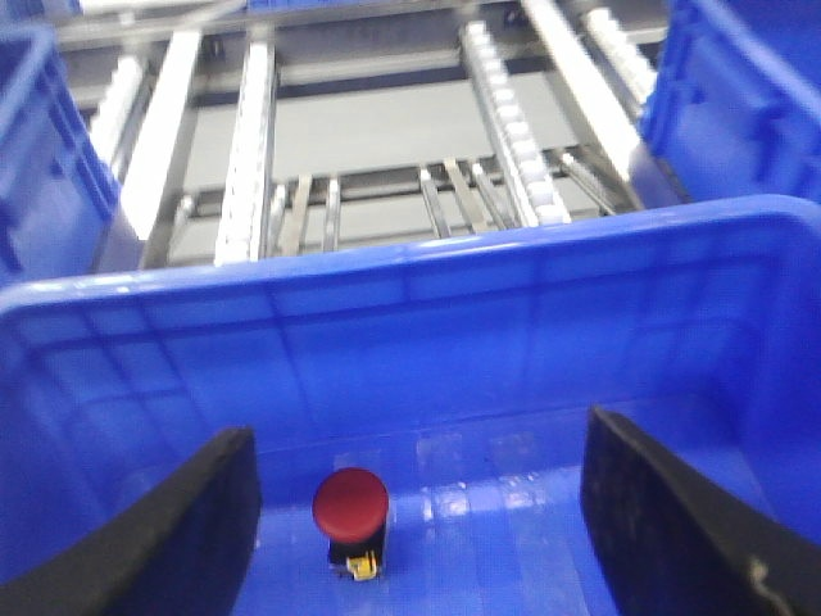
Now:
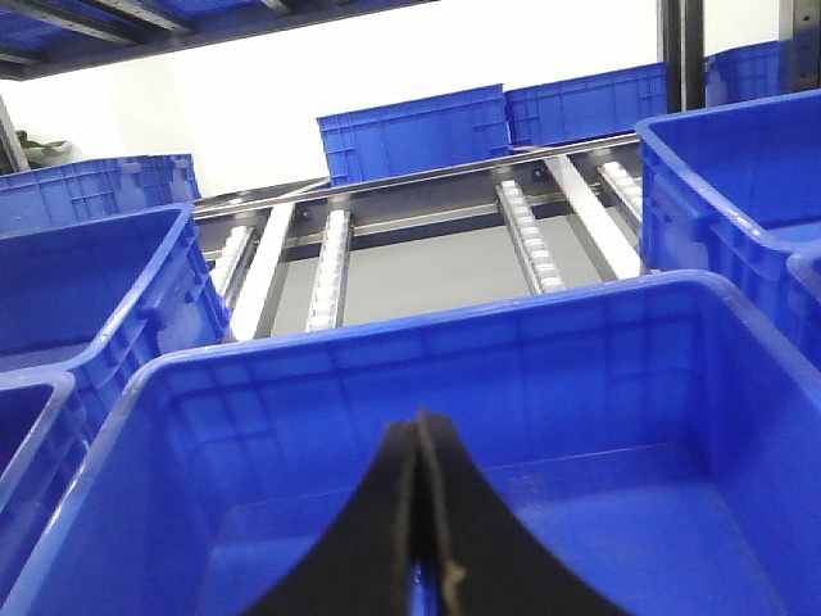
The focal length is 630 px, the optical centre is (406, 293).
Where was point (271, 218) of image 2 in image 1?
[171, 49]
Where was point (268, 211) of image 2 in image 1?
[167, 39]
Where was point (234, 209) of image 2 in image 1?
[120, 31]
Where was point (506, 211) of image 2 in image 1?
[472, 64]
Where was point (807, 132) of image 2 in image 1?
out of view
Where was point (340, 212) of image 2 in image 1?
[262, 48]
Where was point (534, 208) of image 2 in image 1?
[507, 63]
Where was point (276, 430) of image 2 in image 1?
[190, 387]
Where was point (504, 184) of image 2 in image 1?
[471, 28]
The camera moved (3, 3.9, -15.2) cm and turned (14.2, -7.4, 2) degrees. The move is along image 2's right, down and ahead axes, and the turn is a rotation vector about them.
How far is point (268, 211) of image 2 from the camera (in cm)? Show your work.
Match in image 1: (167, 39)
Lens distortion: small
With the camera's turn undone = (167, 39) rotated by (-14.2, 7.4, -2) degrees = (263, 220)
Parallax in y = 220 - 211 = 9 px, too small to triangulate
Depth ≈ 112.9 cm
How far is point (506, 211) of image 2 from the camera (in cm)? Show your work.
Match in image 1: (472, 64)
Lens distortion: small
With the camera's turn undone = (472, 64) rotated by (-14.2, 7.4, -2) degrees = (545, 223)
Parallax in x = 545 - 506 = 39 px
Pixels from centre = 545 - 406 = 139 px
Depth = (focal length × move right - pixels from centre × move ahead) / parallax = (630 × 3 - 139 × (-15.2)) / 39 = (1890 - (-2112.8)) / 39 = 4002.8 / 39 = 102.6 cm
